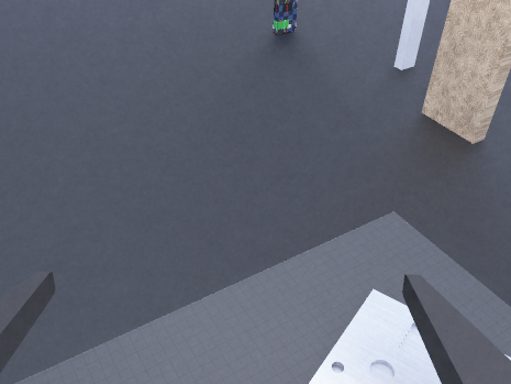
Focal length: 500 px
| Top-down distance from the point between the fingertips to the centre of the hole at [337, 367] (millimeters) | 124 |
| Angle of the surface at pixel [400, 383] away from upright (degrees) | 90 |
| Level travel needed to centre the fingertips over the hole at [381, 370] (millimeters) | 143 |
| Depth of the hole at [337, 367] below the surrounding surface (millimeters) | 5 |
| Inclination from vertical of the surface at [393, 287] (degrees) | 90 |
